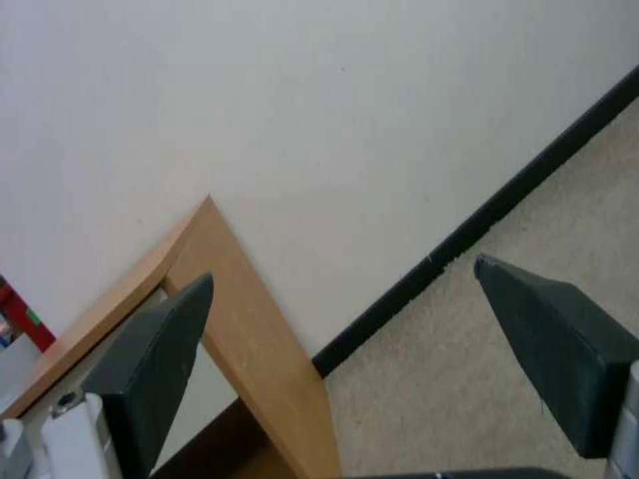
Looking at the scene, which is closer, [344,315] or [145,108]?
[145,108]

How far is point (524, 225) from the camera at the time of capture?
77.5 cm

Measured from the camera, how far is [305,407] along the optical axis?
0.615 meters

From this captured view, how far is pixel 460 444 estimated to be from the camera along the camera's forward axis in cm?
53.7

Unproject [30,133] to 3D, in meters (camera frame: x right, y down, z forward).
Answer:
(-0.554, -0.156, 0.613)

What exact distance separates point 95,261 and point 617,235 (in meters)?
1.046

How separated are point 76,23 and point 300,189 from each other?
478 mm

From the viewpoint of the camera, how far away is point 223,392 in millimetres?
434

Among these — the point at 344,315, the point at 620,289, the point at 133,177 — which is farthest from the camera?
the point at 344,315

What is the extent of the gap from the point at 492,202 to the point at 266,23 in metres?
0.633

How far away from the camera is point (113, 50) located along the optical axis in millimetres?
609

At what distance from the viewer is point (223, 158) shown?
2.254ft

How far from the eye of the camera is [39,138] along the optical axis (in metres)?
0.618

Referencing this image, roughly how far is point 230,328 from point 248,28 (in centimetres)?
44.6

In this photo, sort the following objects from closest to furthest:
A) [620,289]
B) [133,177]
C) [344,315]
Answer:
[620,289] < [133,177] < [344,315]

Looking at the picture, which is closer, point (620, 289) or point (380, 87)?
point (620, 289)

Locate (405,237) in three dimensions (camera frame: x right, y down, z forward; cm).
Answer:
(21.1, -0.8, 80.9)

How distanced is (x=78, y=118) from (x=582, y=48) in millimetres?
1130

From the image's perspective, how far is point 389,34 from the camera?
0.695 meters

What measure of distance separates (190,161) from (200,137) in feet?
0.143

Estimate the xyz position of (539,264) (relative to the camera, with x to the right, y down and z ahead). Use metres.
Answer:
(0.460, 0.035, 0.676)

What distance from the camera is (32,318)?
0.831m

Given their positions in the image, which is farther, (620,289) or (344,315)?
(344,315)
